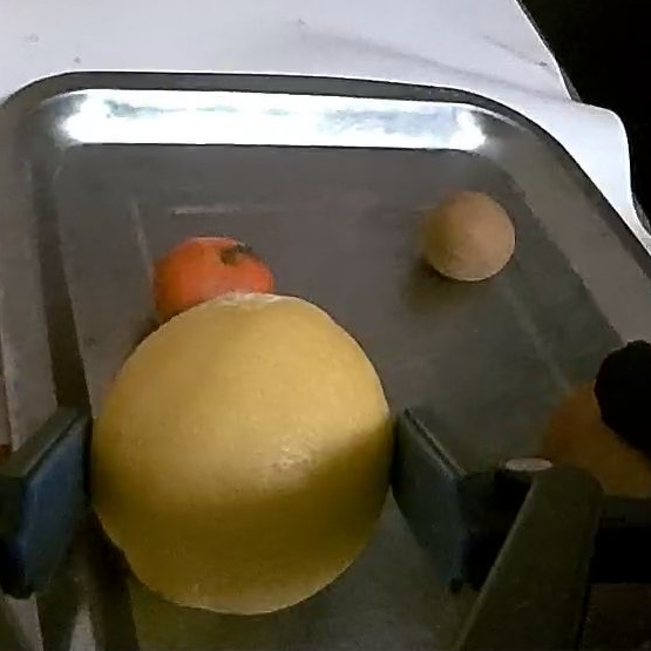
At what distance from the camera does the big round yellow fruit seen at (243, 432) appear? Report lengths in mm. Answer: The big round yellow fruit seen at (243, 432) is at a depth of 129 millimetres.
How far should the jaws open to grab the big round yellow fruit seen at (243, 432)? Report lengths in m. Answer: The estimated width of the big round yellow fruit seen at (243, 432) is 0.048 metres.
